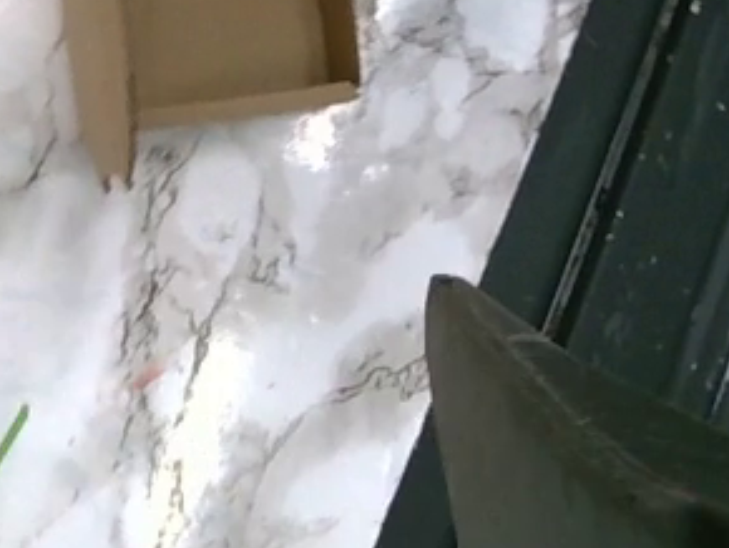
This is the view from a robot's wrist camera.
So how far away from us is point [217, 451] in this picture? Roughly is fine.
31cm
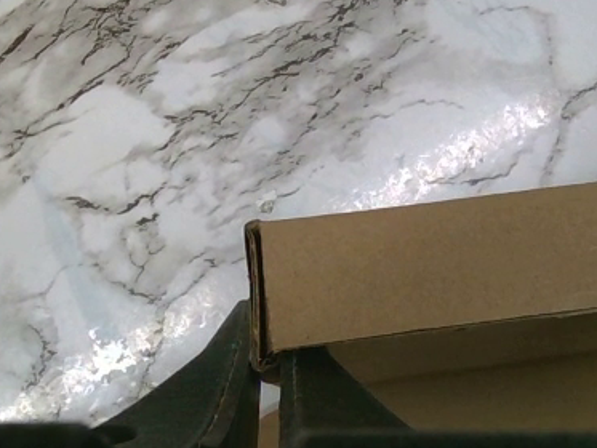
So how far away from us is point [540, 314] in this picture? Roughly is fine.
10cm
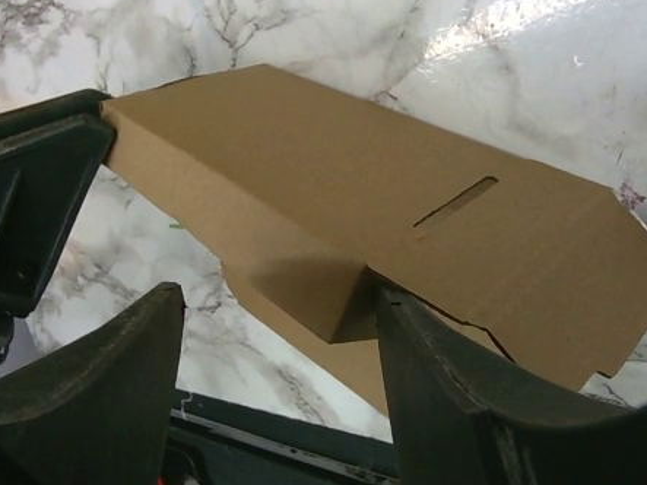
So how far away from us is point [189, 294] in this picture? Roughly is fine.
38cm
